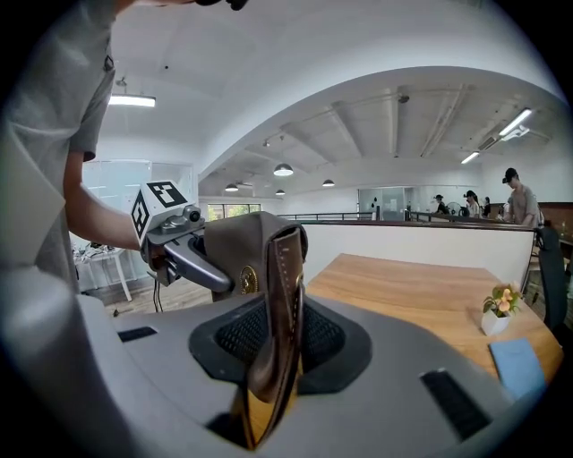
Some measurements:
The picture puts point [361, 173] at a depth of 5.43 m.
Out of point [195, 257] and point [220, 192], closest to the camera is point [195, 257].
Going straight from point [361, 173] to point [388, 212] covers 2.17 m.
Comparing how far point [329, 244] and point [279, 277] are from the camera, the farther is point [329, 244].
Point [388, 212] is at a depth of 5.32 m.
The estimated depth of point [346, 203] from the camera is 5.92 m.
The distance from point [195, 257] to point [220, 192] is 5.89 m.
